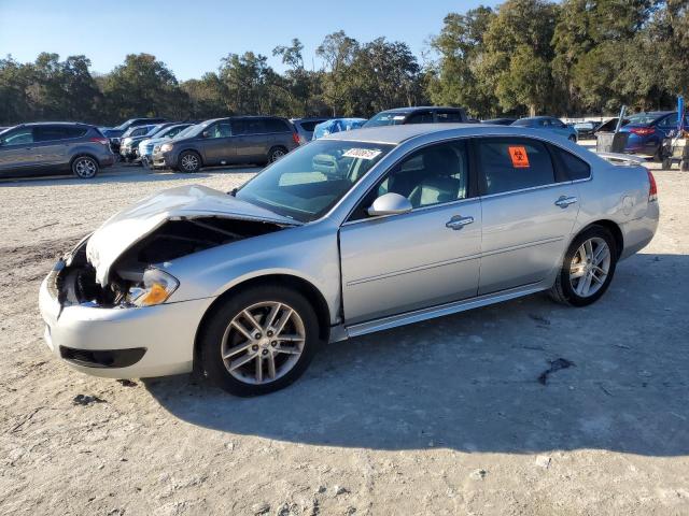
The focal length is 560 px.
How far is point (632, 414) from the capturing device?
3197 mm

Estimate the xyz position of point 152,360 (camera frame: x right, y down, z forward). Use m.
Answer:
(-1.10, 0.59, 3.20)

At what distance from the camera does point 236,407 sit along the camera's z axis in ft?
11.0

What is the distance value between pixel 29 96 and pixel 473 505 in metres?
62.9

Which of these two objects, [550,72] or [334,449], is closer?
[334,449]

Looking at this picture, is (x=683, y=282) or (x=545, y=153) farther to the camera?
(x=683, y=282)

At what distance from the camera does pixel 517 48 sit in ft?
165

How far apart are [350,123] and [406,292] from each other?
48.8 feet

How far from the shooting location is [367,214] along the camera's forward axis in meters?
3.71

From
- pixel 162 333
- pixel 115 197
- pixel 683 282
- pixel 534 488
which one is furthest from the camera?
pixel 115 197

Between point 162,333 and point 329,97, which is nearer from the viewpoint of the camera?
point 162,333

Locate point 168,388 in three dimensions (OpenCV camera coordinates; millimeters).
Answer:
(-1141, 848, 3627)

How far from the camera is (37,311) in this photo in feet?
16.7

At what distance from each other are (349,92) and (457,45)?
1271cm

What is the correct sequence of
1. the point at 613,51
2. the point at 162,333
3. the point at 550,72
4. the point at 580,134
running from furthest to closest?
the point at 550,72
the point at 613,51
the point at 580,134
the point at 162,333

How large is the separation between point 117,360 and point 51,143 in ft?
51.9

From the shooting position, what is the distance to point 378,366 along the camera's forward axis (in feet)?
12.6

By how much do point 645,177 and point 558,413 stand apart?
113 inches

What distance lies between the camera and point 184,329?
3.19m

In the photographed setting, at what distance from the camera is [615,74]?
42531 millimetres

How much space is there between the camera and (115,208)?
424 inches

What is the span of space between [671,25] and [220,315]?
44072 mm

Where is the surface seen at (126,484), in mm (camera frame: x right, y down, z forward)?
(-1067, 1109, 2738)
